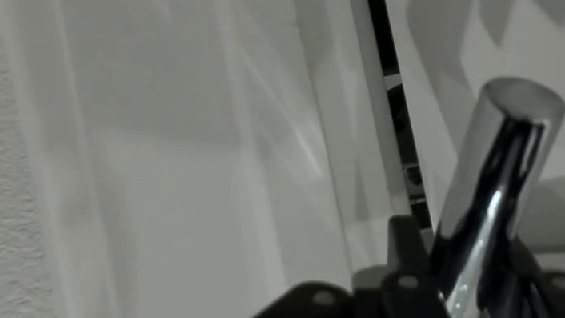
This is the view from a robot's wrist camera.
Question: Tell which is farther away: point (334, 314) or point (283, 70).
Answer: point (283, 70)

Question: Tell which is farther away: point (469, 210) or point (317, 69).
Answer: point (317, 69)

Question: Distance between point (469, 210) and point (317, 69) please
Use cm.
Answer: 12.8 cm

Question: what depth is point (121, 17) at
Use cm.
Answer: 23.4 cm

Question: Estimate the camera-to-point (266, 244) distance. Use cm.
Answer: 22.6 cm

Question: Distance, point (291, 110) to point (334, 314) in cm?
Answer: 13.9 cm

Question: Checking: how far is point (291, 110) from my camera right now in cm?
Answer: 24.2 cm

